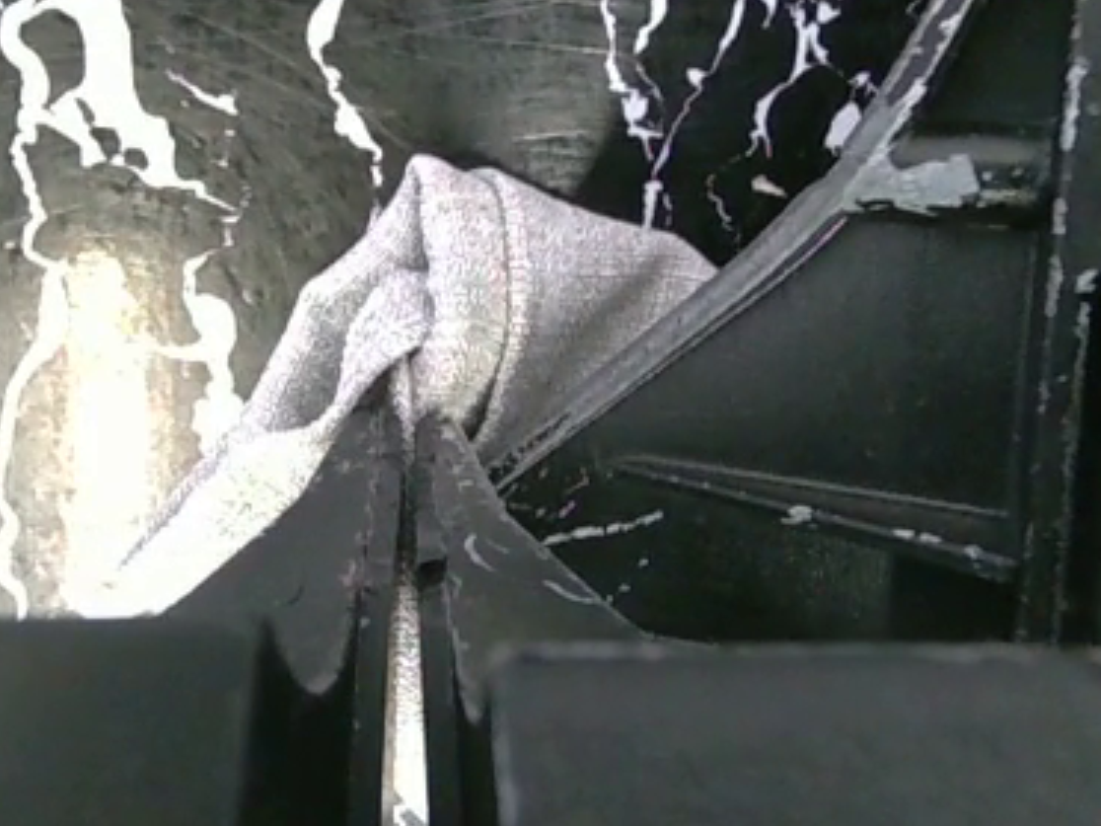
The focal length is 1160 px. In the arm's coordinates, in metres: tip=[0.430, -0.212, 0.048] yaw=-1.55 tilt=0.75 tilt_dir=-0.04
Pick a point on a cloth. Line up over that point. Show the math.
Cloth: pixel (483, 294)
Where the gripper would land: (409, 390)
Gap right in the image ≈ 0.009 m
Gap up in the image ≈ 0.018 m
Image right, in the arm's axes = (cos(yaw), sin(yaw)) = (cos(-1.55), sin(-1.55)) = (0.021, -1.000)
Image up, in the arm's axes = (-sin(yaw), cos(yaw)) = (1.000, 0.021)
Move = gap right × image right + gap up × image up = 0.009 × (0.021, -1.000) + 0.018 × (1.000, 0.021) = (0.018, -0.009) m
Goal = tip + move = (0.430, -0.212) + (0.018, -0.009) = (0.448, -0.221) m
Distance to move = √(0.018² + (-0.009)²) = 0.02012 m
Lined up already (within 0.02 m)? 0.02012 ≥ 0.02, so no
